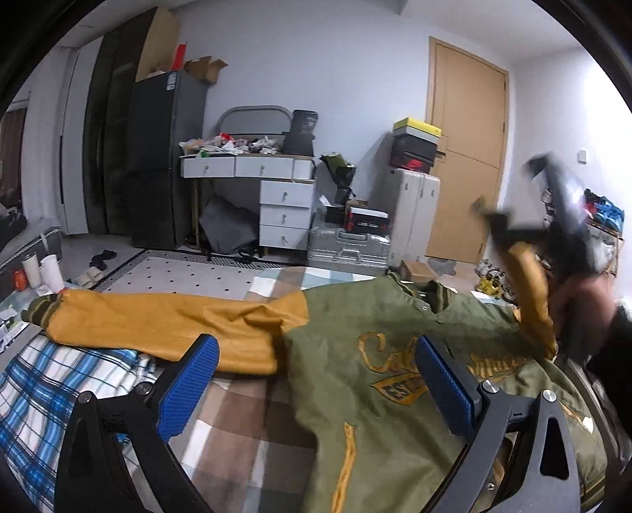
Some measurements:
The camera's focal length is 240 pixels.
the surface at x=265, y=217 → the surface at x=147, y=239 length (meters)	1.16
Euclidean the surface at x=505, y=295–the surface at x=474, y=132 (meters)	1.48
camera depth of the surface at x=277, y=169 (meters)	1.49
